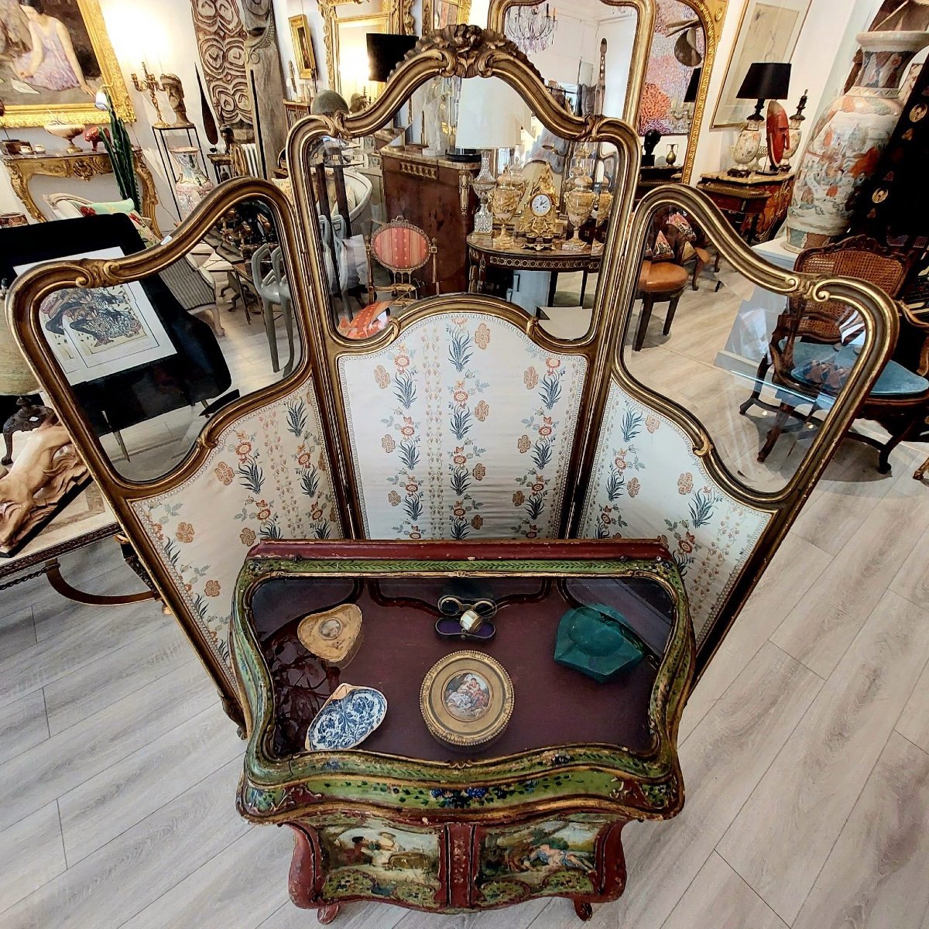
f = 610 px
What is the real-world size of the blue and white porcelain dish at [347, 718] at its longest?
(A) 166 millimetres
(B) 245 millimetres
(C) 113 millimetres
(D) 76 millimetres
(C)
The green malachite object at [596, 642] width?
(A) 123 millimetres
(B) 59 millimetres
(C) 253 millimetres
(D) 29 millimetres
(A)
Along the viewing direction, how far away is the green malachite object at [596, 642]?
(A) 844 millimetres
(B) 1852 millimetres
(A)
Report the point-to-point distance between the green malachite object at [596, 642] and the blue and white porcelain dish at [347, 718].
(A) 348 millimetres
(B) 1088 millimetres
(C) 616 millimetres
(A)
